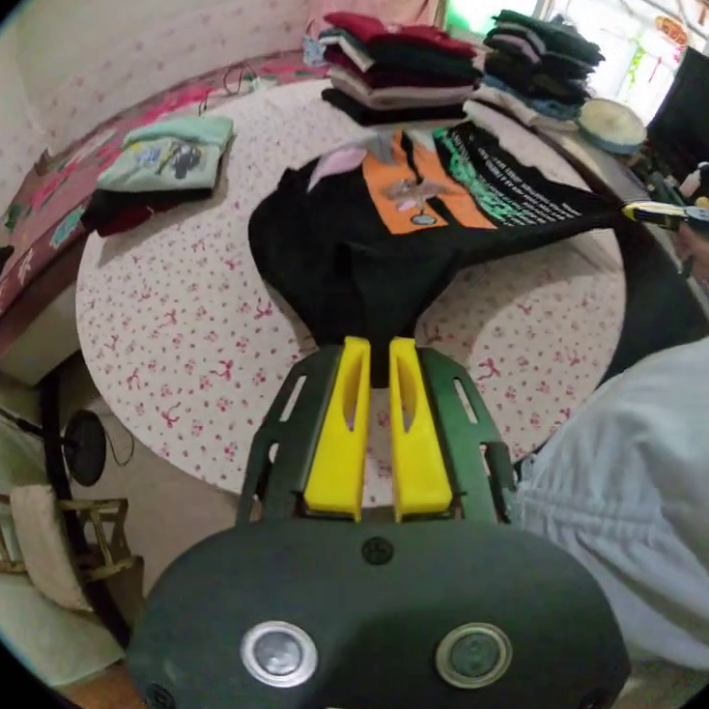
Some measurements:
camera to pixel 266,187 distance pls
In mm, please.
I'd say 498 millimetres.
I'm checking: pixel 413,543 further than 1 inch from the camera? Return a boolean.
True
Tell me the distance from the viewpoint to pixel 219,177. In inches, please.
The camera is 20.7 inches from pixel 219,177.
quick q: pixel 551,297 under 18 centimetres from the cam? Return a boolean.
False
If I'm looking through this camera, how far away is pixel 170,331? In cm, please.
Estimated at 38.0 centimetres.
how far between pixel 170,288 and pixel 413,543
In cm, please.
Roughly 51.5 centimetres.
